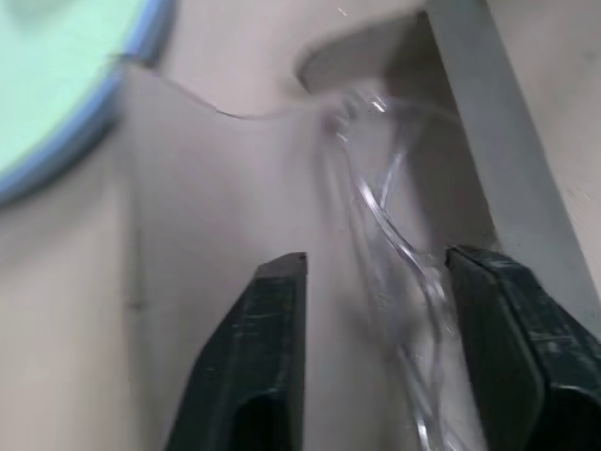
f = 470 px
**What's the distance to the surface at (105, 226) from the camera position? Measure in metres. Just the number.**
0.169

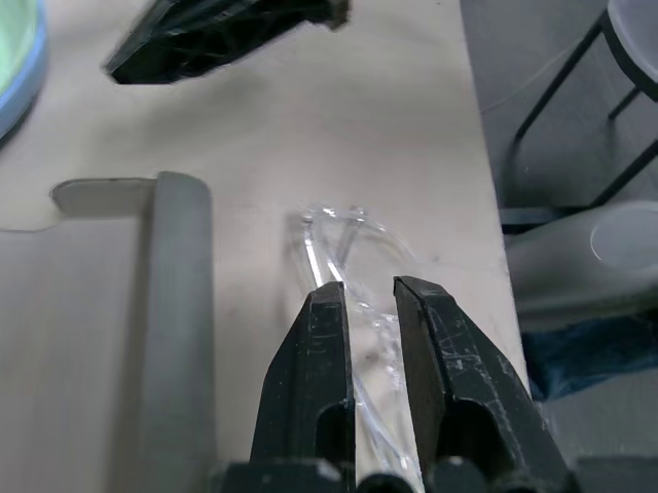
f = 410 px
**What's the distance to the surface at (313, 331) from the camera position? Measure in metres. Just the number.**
0.077

